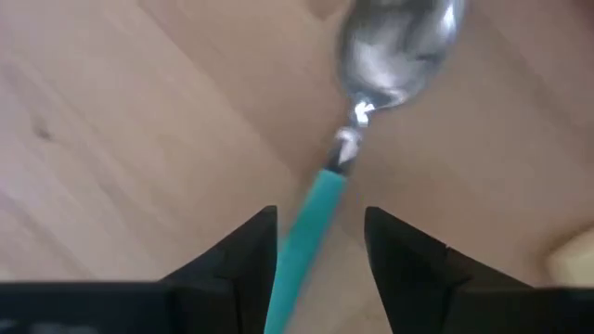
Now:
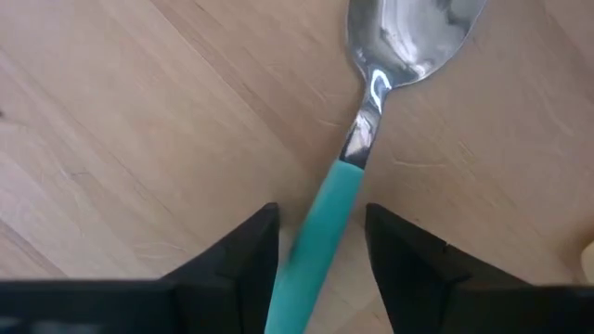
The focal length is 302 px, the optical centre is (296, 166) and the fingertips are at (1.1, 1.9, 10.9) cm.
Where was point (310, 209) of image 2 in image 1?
[300, 212]
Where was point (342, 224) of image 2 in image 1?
[326, 225]
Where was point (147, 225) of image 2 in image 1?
[162, 230]
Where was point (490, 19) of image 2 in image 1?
[460, 53]
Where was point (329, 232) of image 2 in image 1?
[315, 232]
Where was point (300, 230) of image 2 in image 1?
[291, 229]
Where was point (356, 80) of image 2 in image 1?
[343, 103]
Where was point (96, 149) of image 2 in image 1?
[122, 164]
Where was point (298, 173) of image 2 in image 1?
[290, 180]
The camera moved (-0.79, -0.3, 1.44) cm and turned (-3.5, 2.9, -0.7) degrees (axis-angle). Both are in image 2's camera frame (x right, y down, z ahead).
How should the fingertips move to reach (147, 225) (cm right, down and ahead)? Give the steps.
In image 1: (162, 230)
Lens distortion: small
Without the rotation = (162, 230) rotated by (3.5, -2.9, 0.7) degrees = (144, 210)
Parallax in y = 210 - 225 = -15 px
Pixels from centre = 210 - 166 = 44 px
Depth = (focal length × move down - pixels from centre × move ahead) / parallax = (302 × (-0.3) - 44 × 1.44) / (-15) = (-90.6 - 63.36) / (-15) = -153.96 / (-15) = 10.3 cm
Right of the camera = (x - centre x) × depth / focal length = (147 - 296) × 10.3 / 302 = -5.1 cm
Down from the camera = (y - centre y) × depth / focal length = (225 - 166) × 10.3 / 302 = 2.0 cm
Offset = (right, down, depth) - fingertips = (-5.1, 2.0, 10.3) - (1.1, 1.9, 10.9) = (-6.2, 0.1, -0.6) cm
Between the fingers? no
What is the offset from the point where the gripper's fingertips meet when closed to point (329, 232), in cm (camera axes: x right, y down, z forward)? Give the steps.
In image 1: (315, 232)
Lens distortion: small
Without the rotation = (315, 232) rotated by (3.5, -2.9, 0.7) degrees = (299, 213)
Parallax in x = 299 - 329 = -30 px
Pixels from centre = 299 - 296 = 3 px
Depth = (focal length × move right - pixels from centre × move ahead) / parallax = (302 × (-0.79) - 3 × 1.44) / (-30) = (-238.58 - 4.32) / (-30) = -242.9 / (-30) = 8.1 cm
Right of the camera = (x - centre x) × depth / focal length = (329 - 296) × 8.1 / 302 = 0.9 cm
Down from the camera = (y - centre y) × depth / focal length = (232 - 166) × 8.1 / 302 = 1.8 cm
Offset = (right, down, depth) - fingertips = (0.9, 1.8, 8.1) - (1.1, 1.9, 10.9) = (-0.2, -0.1, -2.8) cm
Between the fingers? maybe
